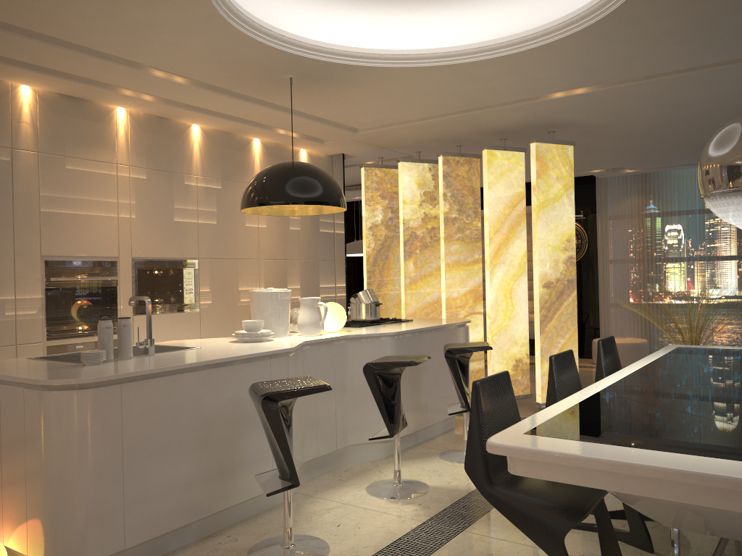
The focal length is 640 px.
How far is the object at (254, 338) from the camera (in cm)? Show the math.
Edges: (233, 336), (272, 338)
True span ≈ 24.5 cm
Span in pixels = √((272 - 233)² + (338 - 336)²) = 39 px
Distance = focal length × true span / span in pixels = 640 × 24.5 / 39 = 402.1 cm
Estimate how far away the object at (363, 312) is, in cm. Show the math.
Edges: (349, 312), (380, 311)
True span ≈ 25.8 cm
Span in pixels = √((380 - 349)² + (312 - 311)²) = 31 px
Distance = focal length × true span / span in pixels = 640 × 25.8 / 31 = 532.6 cm
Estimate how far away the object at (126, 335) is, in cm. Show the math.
Edges: (124, 316), (125, 359)
True span ≈ 21.5 cm
Span in pixels = √((125 - 124)² + (359 - 316)²) = 43 px
Distance = focal length × true span / span in pixels = 640 × 21.5 / 43 = 320.0 cm
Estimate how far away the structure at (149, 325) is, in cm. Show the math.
Edges: (145, 296), (149, 355)
True span ≈ 31.1 cm
Span in pixels = √((149 - 145)² + (355 - 296)²) = 59 px
Distance = focal length × true span / span in pixels = 640 × 31.1 / 59 = 337.4 cm
